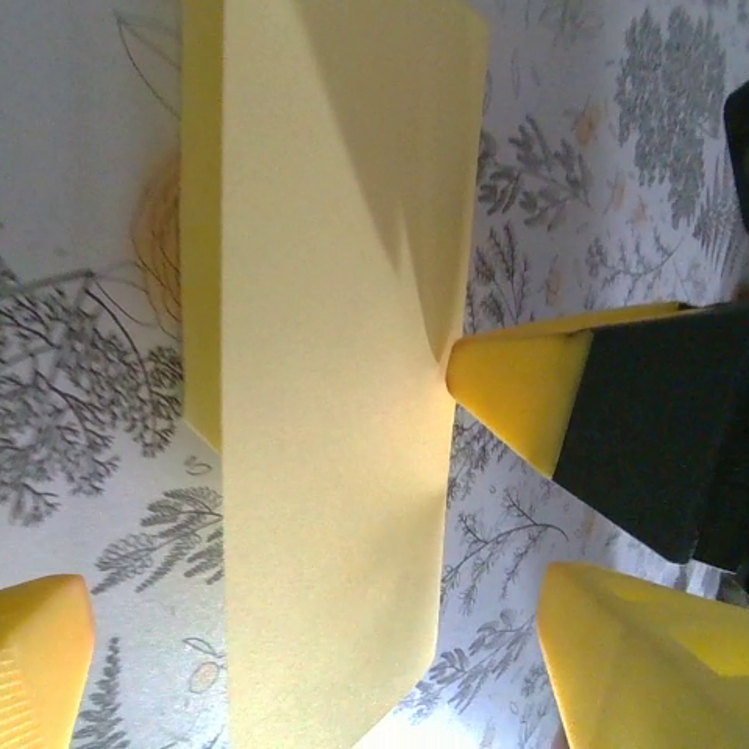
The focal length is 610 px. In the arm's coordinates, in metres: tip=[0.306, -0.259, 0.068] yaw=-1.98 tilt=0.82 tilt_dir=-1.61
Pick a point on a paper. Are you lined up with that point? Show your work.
Paper: pixel (330, 312)
Where the gripper would land if lowered straight down: (146, 509)
Gap right in the picture ≈ 0.037 m
Gap up in the picture ≈ 0.040 m
Picture right, in the arm's axes = (cos(yaw), sin(yaw)) = (cos(-1.98), sin(-1.98)) = (-0.398, -0.917)
Picture up, in the arm's axes = (-sin(yaw), cos(yaw)) = (0.917, -0.398)
Move = gap right × picture right + gap up × picture up = 0.037 × (-0.398, -0.917) + 0.040 × (0.917, -0.398) = (0.022, -0.050) m
Target = tip + move = (0.306, -0.259) + (0.022, -0.050) = (0.328, -0.309) m
Distance to move = √(0.022² + (-0.050)²) = 0.055 m
Lined up (within 0.02 m)? 0.055 ≥ 0.02, so no
